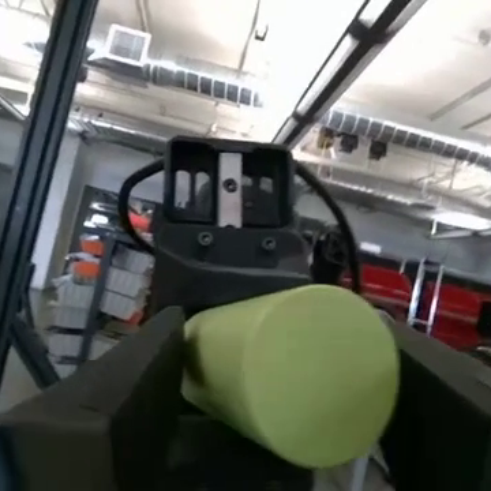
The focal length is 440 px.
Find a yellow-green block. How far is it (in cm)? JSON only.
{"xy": [292, 374], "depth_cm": 7.6}
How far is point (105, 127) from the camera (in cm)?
478.4
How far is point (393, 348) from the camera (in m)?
0.079
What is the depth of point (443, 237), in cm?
471.0
